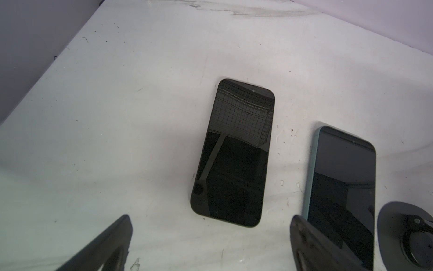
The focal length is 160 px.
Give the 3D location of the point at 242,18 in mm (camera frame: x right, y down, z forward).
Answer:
(39, -167, 243)

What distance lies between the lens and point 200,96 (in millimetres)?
196

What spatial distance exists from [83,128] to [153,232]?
0.127 m

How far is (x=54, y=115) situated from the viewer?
0.166 metres

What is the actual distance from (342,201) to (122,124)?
253mm

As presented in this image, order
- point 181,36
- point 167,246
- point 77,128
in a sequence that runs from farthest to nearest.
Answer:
point 181,36
point 77,128
point 167,246

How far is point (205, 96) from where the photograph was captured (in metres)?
0.197

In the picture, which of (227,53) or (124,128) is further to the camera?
(227,53)

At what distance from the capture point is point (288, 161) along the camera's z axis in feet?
0.615

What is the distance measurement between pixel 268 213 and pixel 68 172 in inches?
8.12

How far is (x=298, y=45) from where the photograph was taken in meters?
0.242

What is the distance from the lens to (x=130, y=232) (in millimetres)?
94

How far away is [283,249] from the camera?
158 millimetres

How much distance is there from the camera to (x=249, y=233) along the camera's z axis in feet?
0.520

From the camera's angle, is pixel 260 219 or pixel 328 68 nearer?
pixel 260 219

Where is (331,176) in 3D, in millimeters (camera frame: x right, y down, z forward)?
(129, 42, 181)

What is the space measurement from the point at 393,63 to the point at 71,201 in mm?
460

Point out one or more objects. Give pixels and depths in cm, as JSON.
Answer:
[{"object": "dark phone", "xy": [232, 154], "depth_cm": 17.5}]
